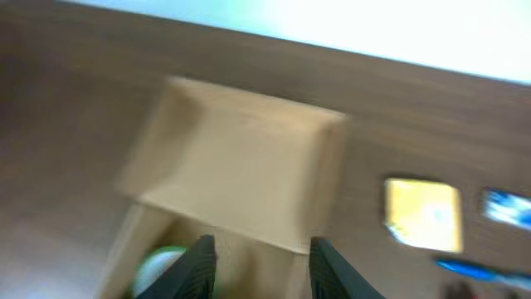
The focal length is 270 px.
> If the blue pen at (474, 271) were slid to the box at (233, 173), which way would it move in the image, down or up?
Up.
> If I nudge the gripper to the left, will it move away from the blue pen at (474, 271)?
Yep.
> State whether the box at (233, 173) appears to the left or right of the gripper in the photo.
Left.
